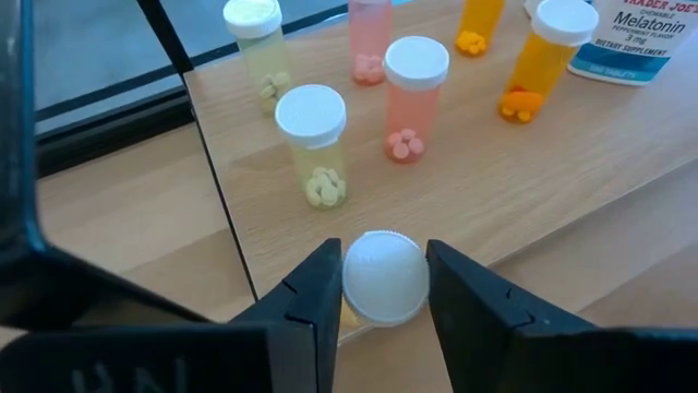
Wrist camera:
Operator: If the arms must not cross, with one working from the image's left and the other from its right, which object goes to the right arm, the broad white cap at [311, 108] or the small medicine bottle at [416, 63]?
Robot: The small medicine bottle.
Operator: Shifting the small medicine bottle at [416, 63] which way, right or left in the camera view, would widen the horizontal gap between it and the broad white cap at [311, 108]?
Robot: Right.
